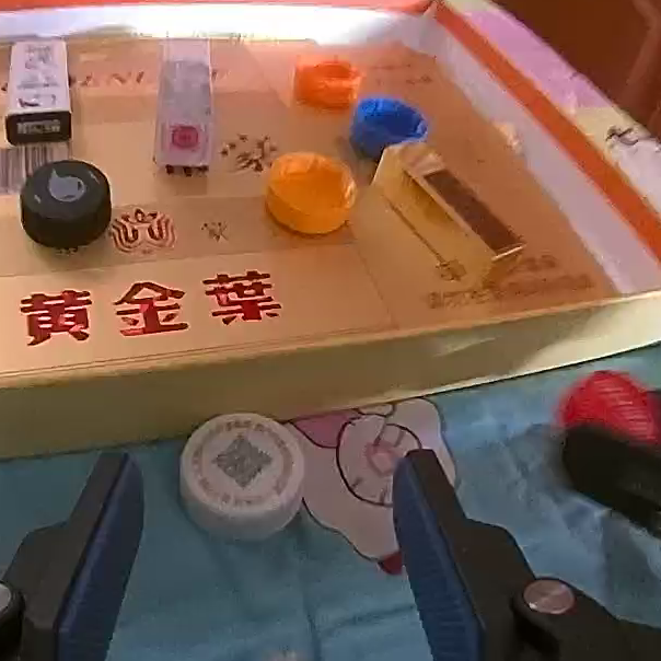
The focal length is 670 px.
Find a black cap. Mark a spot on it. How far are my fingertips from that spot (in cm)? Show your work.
Where the fingertips would meet: at (271, 469), depth ≈ 13.1 cm
Black cap: at (62, 204), depth ≈ 20.0 cm
Forward = object depth - fingertip depth = 20.0 - 13.1 = 6.9 cm
Right of the fingertips ≈ -6.5 cm
Down from the fingertips ≈ -6.3 cm
Distance = √(forward² + right² + down²) = √(6.9² + (-6.5)² + (-6.3)²) = 11.4 cm
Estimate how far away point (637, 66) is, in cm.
61.0
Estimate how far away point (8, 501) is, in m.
0.15
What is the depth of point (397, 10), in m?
0.34
